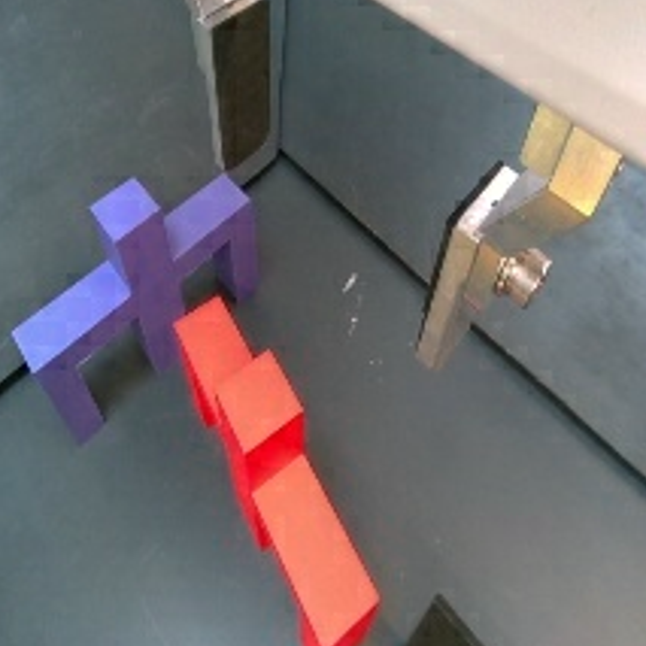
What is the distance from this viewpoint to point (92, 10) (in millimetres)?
340

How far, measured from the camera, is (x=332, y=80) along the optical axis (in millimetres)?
417

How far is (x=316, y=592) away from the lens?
0.684 feet

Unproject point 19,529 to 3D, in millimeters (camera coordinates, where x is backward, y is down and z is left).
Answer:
(-280, 95, 186)

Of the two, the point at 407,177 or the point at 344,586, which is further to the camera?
the point at 407,177

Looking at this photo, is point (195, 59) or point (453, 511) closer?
point (453, 511)

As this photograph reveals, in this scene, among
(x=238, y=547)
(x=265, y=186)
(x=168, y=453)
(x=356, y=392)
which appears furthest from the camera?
(x=265, y=186)

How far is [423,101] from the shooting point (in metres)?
0.377

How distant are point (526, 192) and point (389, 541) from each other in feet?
0.718

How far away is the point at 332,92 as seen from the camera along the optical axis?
41.6cm

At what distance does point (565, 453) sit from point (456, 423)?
0.071m

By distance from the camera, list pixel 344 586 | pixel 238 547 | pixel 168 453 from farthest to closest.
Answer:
pixel 168 453
pixel 238 547
pixel 344 586

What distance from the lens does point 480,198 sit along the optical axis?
116mm

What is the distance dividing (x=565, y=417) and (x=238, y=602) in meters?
0.235

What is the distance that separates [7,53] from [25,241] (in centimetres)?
9.5

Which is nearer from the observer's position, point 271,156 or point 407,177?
point 407,177

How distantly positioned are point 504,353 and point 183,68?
304mm

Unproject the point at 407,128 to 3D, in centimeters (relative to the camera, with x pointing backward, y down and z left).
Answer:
(-38.3, -11.6, -6.7)

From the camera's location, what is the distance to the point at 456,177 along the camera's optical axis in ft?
1.193

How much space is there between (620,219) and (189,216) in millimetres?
280

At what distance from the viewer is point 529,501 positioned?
0.994ft

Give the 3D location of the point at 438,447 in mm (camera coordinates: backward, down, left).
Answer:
(-318, 62, -76)

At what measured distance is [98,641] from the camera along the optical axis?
25.4 cm
